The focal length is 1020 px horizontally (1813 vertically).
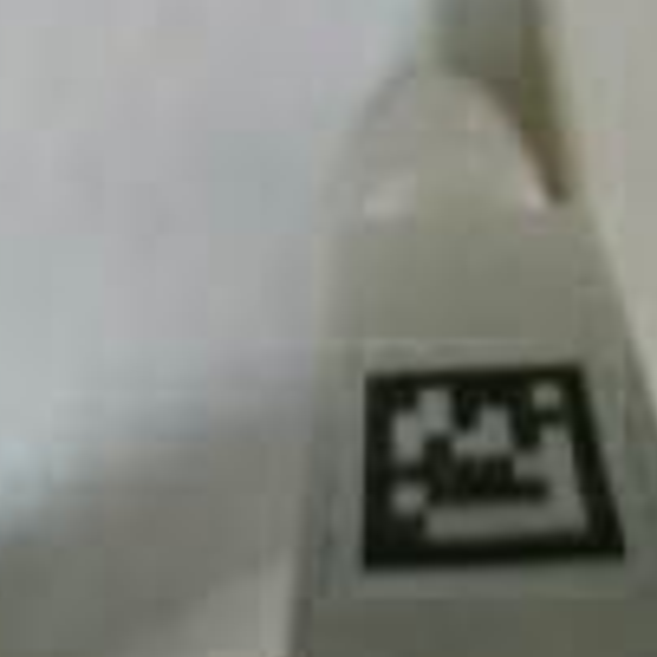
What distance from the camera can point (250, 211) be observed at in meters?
0.152

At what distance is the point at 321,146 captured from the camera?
5.91 inches

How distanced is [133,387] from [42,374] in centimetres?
1.3

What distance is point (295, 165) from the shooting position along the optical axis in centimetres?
15.1

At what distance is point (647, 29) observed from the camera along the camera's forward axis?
0.121 metres

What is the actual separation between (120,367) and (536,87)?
0.066 meters

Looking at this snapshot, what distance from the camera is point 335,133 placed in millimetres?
150

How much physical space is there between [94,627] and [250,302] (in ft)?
0.128

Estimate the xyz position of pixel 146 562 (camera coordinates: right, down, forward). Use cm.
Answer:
(-2.8, 2.0, 16.4)

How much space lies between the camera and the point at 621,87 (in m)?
0.122

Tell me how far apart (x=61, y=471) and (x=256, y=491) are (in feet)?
0.096

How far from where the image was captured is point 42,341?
0.515 feet

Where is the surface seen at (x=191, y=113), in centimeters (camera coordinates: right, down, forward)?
(-2.0, -1.7, 15.0)

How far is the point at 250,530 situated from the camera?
6.39 inches

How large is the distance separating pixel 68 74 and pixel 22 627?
50mm

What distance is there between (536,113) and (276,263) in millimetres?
40

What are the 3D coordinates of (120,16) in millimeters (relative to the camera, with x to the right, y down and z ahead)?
(-29, -25, 147)

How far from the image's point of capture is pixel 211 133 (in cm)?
15.0
